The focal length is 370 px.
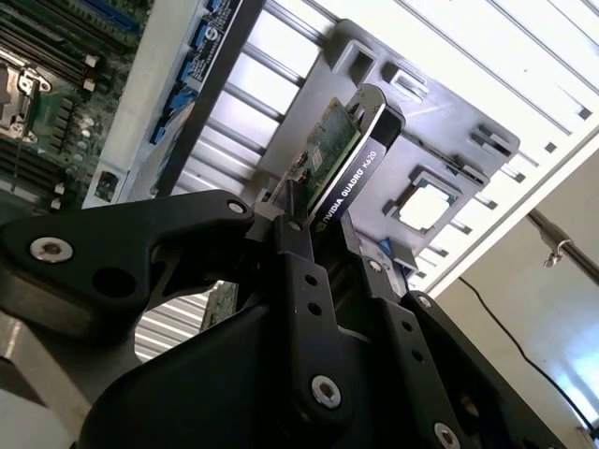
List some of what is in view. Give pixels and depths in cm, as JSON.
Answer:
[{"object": "gpu", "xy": [343, 154], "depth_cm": 12.7}]

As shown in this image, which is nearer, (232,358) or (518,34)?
(232,358)

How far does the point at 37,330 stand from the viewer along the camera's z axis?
0.202 feet

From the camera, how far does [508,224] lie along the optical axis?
42.1cm

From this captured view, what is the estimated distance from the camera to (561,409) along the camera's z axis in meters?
2.140

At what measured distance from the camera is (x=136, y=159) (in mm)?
206

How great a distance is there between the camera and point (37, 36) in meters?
0.300

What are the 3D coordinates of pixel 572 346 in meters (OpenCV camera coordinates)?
(1.392, 0.625, 1.862)

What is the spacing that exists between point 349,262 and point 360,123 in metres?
0.049

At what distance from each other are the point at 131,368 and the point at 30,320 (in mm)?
18

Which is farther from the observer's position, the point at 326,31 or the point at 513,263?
the point at 513,263

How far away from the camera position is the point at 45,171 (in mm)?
366

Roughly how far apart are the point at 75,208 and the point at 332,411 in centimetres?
41.0

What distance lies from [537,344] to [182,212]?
2.235 meters

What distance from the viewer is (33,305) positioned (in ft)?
0.198

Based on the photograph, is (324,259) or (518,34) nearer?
(324,259)

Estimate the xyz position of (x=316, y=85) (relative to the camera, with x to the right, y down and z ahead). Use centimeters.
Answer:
(1.7, -12.7, 33.8)

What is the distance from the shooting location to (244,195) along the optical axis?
40.1 centimetres
